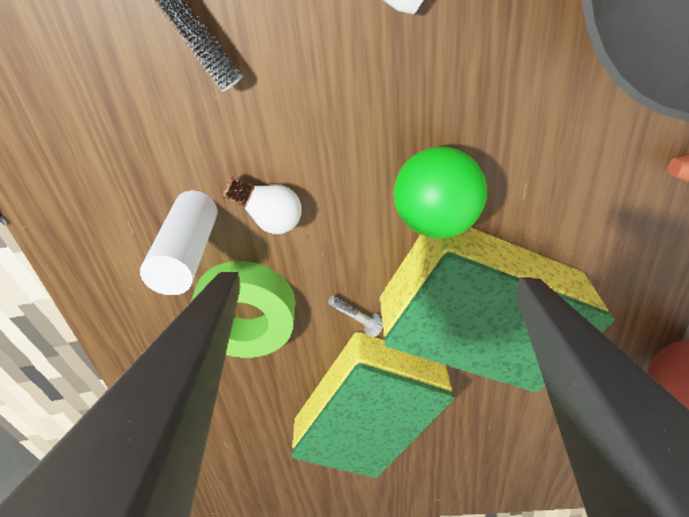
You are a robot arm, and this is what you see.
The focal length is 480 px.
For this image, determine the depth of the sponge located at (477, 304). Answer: 24.5 centimeters
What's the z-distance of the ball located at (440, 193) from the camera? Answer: 20.6 centimeters
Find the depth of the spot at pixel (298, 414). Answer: 36.6 centimeters
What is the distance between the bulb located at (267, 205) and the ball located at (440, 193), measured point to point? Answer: 8.2 centimeters
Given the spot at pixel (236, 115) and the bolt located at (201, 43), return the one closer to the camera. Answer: the bolt located at (201, 43)
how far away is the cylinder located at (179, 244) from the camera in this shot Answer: 21.3 centimeters
